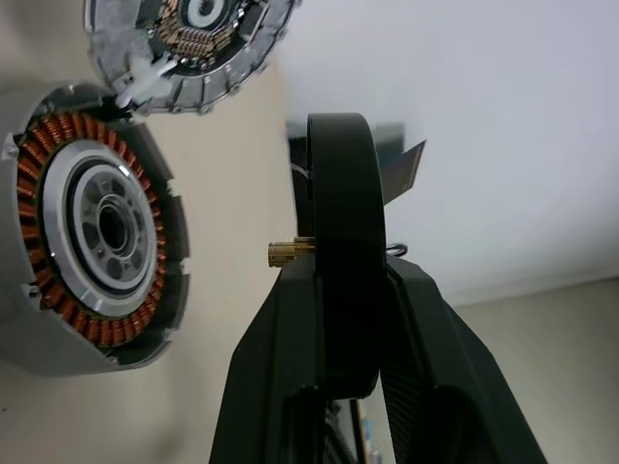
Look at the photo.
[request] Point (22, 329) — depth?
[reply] About 0.100 m from the camera.
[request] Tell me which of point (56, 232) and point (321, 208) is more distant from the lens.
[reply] I think point (56, 232).
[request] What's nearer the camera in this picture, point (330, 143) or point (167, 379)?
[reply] Point (330, 143) is nearer the lens.
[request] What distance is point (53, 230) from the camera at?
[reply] Maybe 0.108 m.
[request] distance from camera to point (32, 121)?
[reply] 0.107 m, roughly.
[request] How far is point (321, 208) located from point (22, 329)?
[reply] Best guess: 0.083 m.
